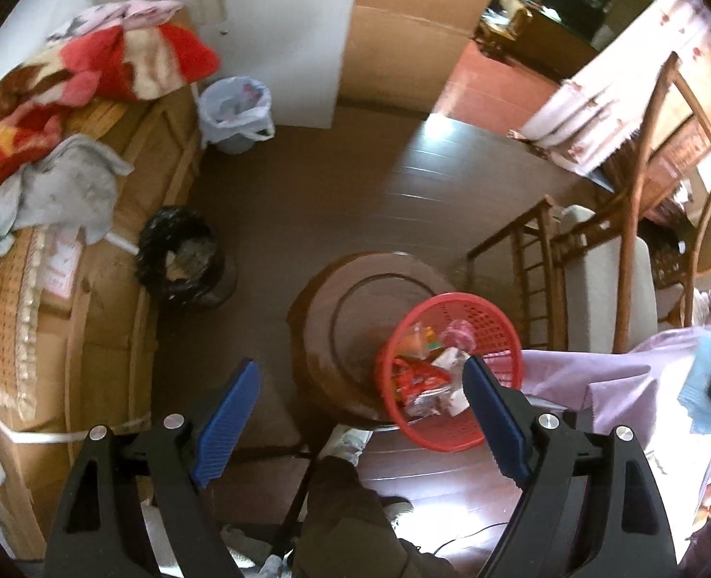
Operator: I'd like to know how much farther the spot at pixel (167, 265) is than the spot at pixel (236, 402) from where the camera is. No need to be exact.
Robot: about 66 centimeters
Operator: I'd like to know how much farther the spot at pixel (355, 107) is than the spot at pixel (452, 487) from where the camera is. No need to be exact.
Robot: about 39 centimeters
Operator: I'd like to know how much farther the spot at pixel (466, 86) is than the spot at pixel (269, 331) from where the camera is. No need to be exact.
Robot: about 77 centimeters
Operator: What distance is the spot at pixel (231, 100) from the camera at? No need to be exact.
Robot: about 83 centimeters
